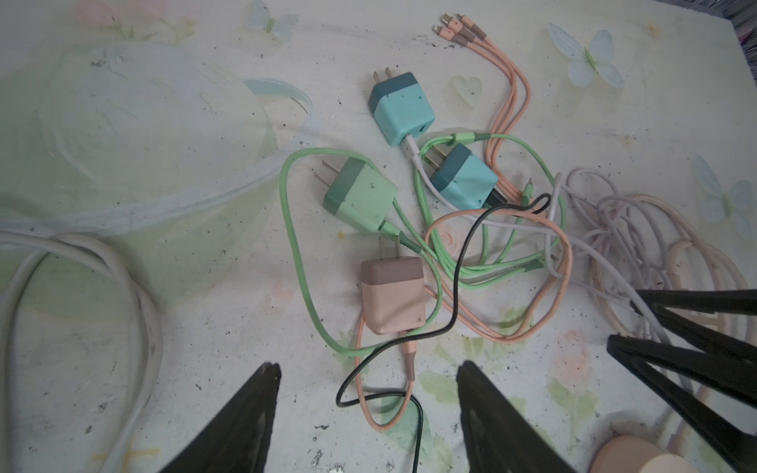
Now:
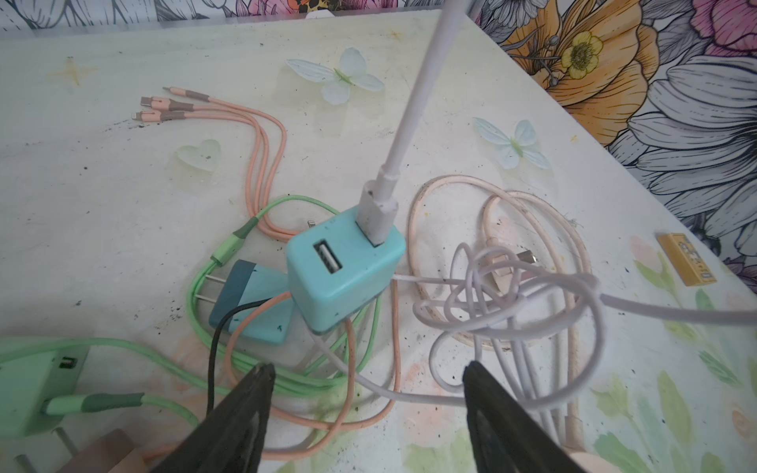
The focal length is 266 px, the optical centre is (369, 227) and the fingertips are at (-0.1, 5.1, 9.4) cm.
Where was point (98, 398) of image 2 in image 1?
[403, 235]
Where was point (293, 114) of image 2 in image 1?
[540, 81]
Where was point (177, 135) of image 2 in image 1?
[456, 63]
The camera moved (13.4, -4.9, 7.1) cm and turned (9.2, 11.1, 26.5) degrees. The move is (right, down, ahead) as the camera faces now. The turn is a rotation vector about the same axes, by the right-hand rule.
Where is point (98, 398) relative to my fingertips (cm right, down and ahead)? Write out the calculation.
In image 1: (403, 235)
Lens distortion: small
Without the rotation = (403, 235) rotated by (-9.2, -11.1, -26.5) degrees = (363, 272)
Shift in x = 363 - 98 = 265 px
Pixels from centre = 363 - 369 = -6 px
Depth = (focal length * move right - pixels from centre * move ahead) / shift = (266 * 13.4 - (-6) * 7.1) / 265 = (3564.4 - (-42.6)) / 265 = 3607 / 265 = 13.6 cm
Right of the camera: about -13.8 cm
Down from the camera: about 8.2 cm
Offset = (right, down, depth) - fingertips = (-13.8, 8.2, 13.6) - (-0.1, 5.1, 9.4) = (-13.7, 3.1, 4.2) cm
Between the fingers? no
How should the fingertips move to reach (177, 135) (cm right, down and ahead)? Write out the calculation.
In image 1: (456, 63)
Lens distortion: small
Without the rotation = (456, 63) rotated by (-9.2, -11.1, -26.5) degrees = (335, 110)
Shift in x = 335 - 177 = 158 px
Pixels from centre = 335 - 369 = -34 px
Depth = (focal length * move right - pixels from centre * move ahead) / shift = (266 * 13.4 - (-34) * 7.1) / 158 = (3564.4 - (-241.4)) / 158 = 3805.8 / 158 = 24.1 cm
Right of the camera: about -17.3 cm
Down from the camera: about -7.8 cm
Offset = (right, down, depth) - fingertips = (-17.3, -7.8, 24.1) - (-0.1, 5.1, 9.4) = (-17.2, -12.9, 14.7) cm
Between the fingers? no
